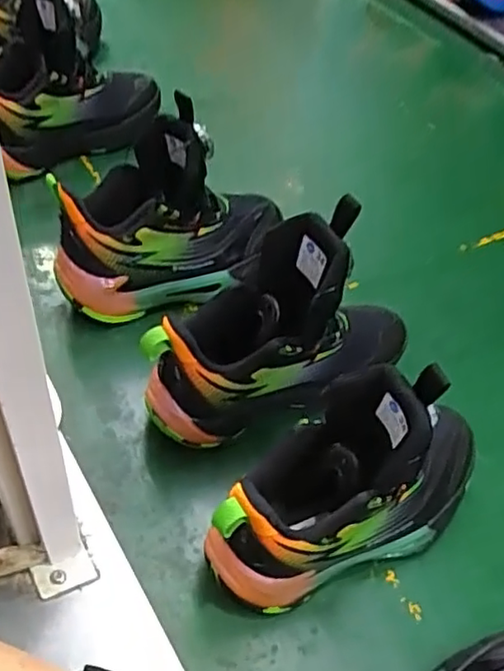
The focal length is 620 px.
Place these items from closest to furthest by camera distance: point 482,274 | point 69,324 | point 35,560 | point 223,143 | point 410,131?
point 35,560
point 69,324
point 482,274
point 223,143
point 410,131

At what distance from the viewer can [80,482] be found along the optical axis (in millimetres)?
432

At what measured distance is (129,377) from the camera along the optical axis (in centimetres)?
55.5

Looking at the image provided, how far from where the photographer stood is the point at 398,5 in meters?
1.10

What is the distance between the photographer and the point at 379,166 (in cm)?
118.4

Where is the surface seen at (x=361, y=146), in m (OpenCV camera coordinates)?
(0.164, -0.280, 1.172)

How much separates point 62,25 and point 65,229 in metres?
0.28

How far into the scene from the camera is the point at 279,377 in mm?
487

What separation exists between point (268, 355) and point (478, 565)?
0.739 ft

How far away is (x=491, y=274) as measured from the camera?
28.10 inches

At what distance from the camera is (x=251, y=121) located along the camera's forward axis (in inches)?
42.77

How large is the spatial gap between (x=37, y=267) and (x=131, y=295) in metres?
0.12

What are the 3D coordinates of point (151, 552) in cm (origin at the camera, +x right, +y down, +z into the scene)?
(-7.5, 16.2, 43.5)

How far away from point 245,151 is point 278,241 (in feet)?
2.02

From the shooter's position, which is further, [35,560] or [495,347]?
[495,347]

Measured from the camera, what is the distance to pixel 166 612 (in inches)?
15.81

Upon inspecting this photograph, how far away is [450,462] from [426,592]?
0.319ft

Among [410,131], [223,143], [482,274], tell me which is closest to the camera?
[482,274]

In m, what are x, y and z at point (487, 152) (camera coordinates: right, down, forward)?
(0.350, -0.254, 1.141)

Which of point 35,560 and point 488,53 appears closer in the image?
point 35,560

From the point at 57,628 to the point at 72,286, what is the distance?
1.041 feet

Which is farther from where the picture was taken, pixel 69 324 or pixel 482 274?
pixel 482 274

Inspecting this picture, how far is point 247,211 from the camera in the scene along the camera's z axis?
64.6 cm
